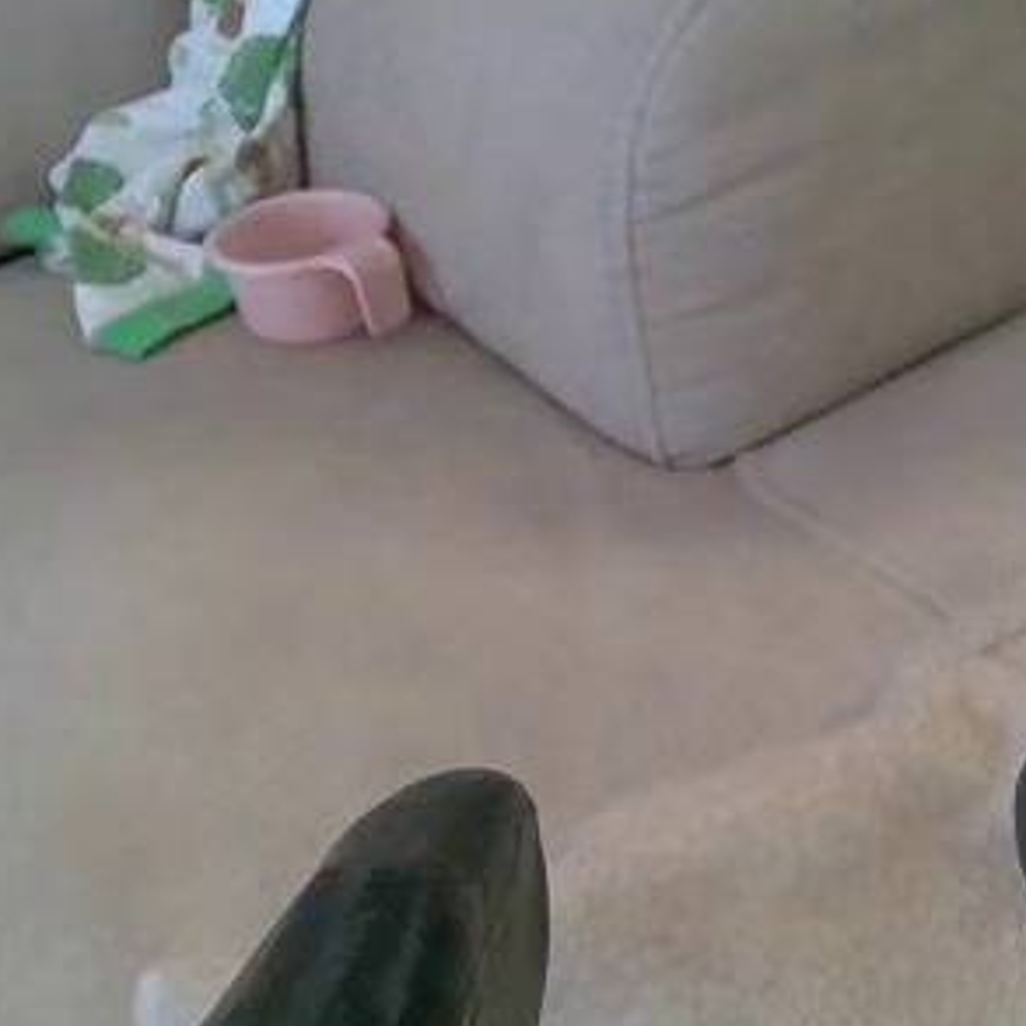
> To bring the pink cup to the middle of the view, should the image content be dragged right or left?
Right.
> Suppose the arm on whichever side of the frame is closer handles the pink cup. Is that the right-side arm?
No.
